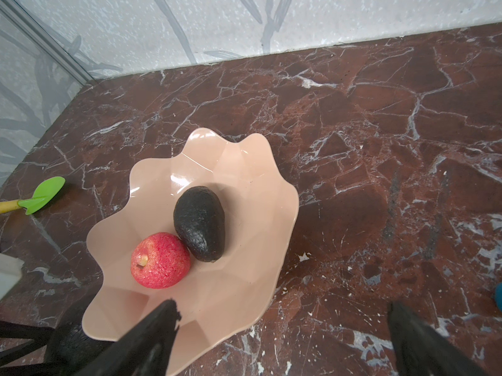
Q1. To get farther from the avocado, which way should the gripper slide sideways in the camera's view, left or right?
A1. right

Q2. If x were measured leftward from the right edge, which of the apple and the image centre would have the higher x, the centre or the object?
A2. the object

